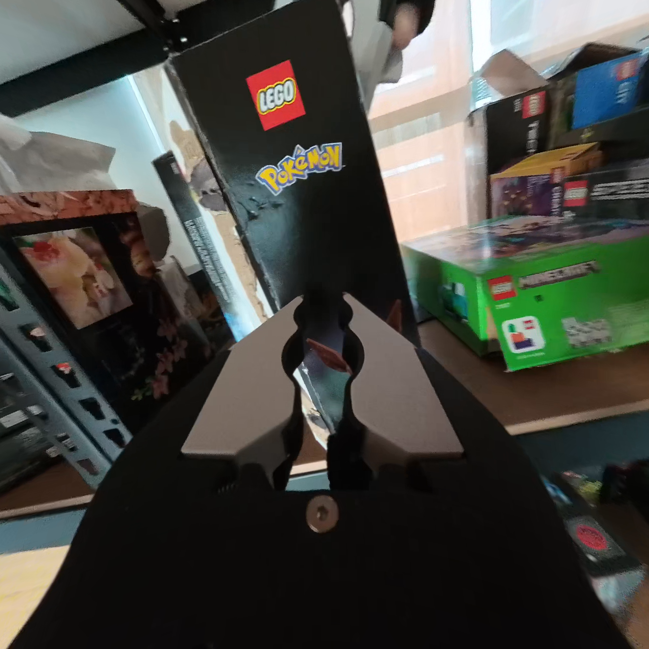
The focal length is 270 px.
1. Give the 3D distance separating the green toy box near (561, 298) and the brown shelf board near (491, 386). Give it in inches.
roughly 3.8 inches
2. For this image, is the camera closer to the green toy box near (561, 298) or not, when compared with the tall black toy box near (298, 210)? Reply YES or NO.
NO
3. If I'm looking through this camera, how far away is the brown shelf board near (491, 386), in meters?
Roughly 0.250 meters.
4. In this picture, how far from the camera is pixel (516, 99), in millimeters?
It's about 441 millimeters away.
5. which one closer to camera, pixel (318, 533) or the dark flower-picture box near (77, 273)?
Pixel (318, 533) is closer to the camera.
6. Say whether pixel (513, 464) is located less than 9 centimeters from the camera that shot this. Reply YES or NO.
YES
